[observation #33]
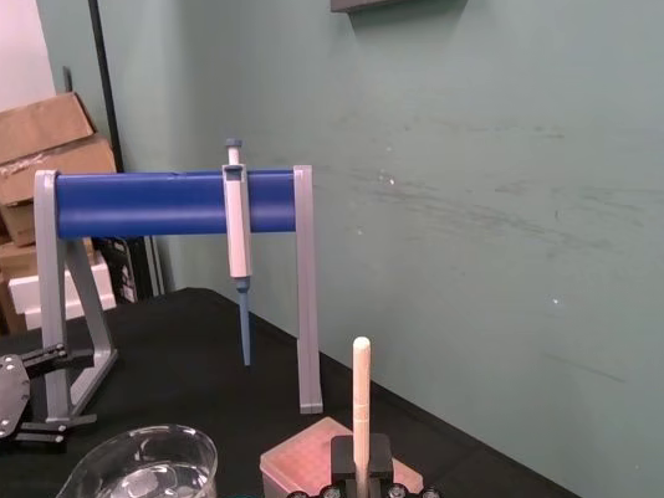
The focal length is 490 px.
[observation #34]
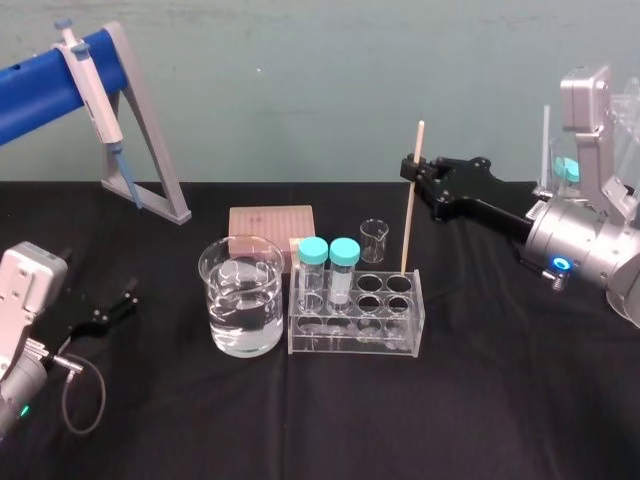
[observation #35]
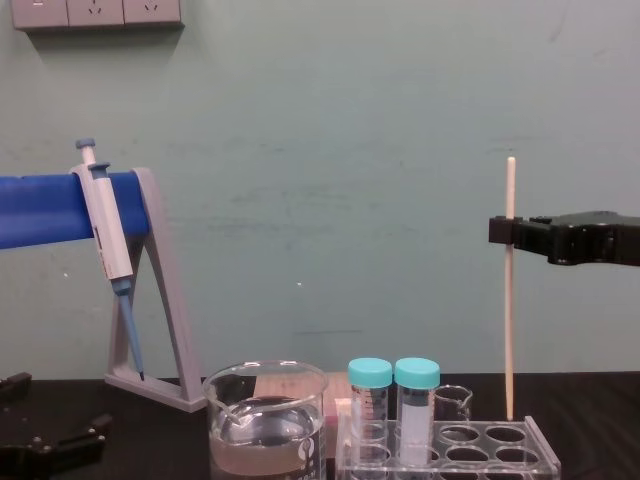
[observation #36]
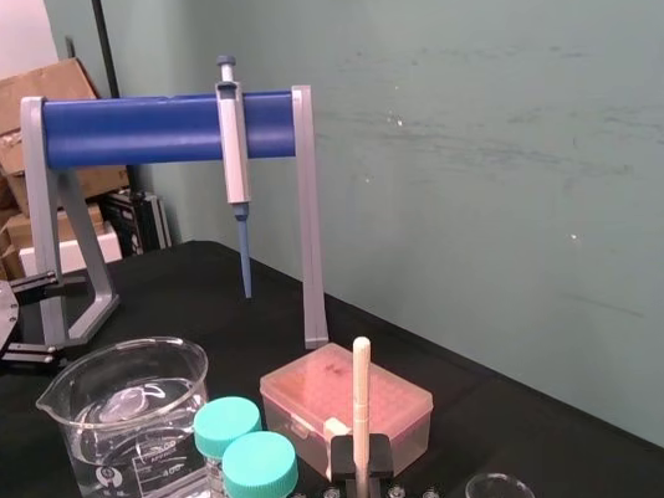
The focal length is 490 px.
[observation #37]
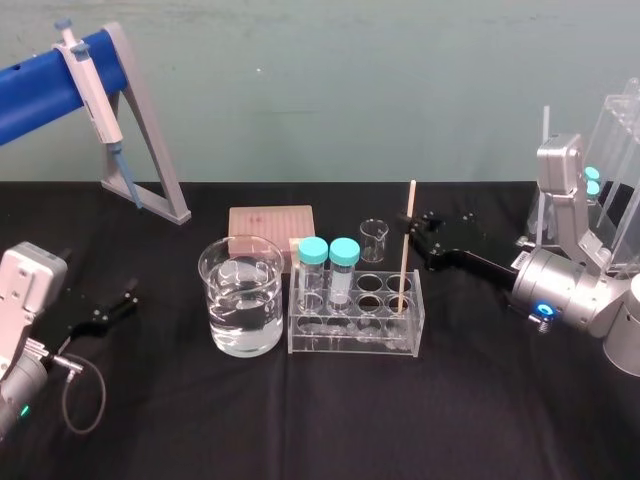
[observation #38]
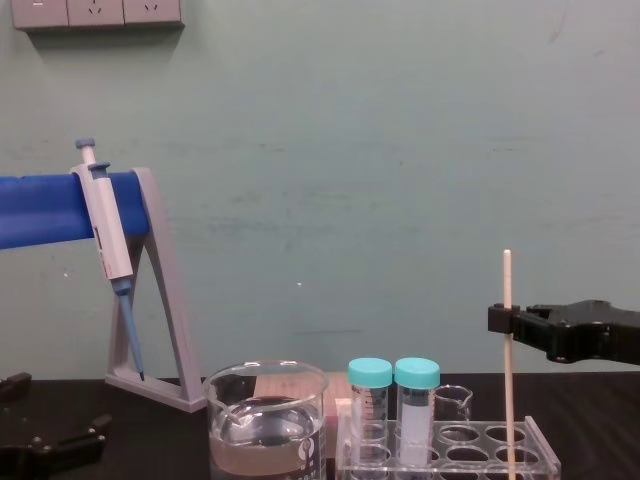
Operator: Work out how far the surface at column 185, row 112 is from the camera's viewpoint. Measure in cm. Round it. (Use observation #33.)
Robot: 143 cm
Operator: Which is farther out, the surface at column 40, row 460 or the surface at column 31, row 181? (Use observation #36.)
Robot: the surface at column 31, row 181
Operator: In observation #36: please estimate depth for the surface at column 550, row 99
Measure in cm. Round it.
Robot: 65 cm
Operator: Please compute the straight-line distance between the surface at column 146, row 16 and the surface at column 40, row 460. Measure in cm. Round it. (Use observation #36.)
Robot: 146 cm
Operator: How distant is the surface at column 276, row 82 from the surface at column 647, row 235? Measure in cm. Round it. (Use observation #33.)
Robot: 78 cm
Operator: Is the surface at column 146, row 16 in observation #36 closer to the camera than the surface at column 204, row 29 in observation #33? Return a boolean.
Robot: false
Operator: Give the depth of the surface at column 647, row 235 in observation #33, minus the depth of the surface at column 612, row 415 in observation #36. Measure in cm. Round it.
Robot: -9 cm
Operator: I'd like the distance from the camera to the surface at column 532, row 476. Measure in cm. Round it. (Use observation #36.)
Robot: 36 cm
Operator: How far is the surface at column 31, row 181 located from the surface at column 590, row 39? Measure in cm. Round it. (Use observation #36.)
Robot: 65 cm
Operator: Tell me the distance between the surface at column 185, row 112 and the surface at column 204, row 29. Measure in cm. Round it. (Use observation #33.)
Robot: 26 cm
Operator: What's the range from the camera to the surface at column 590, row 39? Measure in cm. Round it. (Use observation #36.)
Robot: 60 cm
